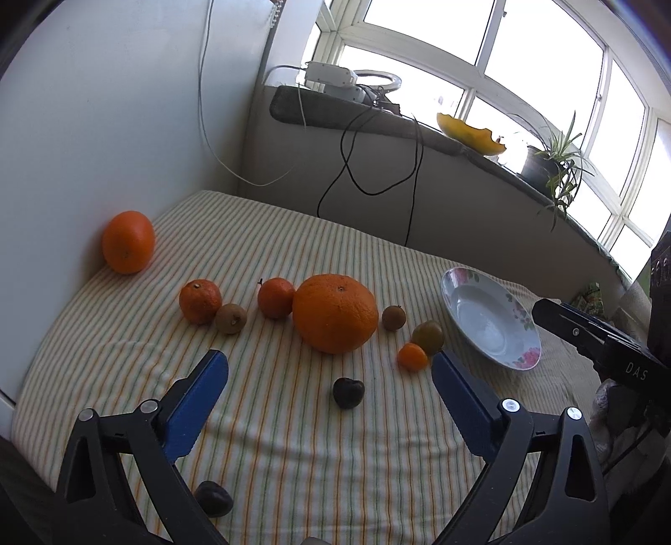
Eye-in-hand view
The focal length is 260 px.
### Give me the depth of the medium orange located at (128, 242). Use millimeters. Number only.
192

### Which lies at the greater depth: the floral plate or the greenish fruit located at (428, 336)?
floral plate

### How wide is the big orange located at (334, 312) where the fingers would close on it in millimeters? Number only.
71

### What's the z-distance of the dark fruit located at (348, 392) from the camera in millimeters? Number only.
173

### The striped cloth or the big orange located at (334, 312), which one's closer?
striped cloth

